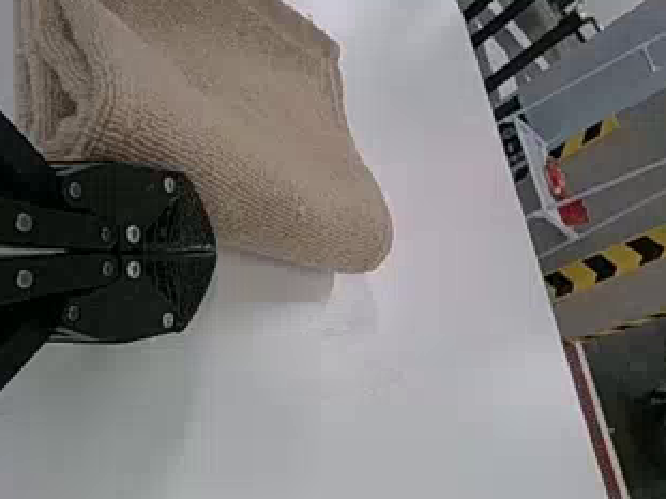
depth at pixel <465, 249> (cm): 43.1
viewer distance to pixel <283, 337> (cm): 25.2
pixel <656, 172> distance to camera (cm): 180.3
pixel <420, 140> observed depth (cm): 47.0
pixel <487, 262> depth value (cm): 44.7
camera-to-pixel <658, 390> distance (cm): 328.8
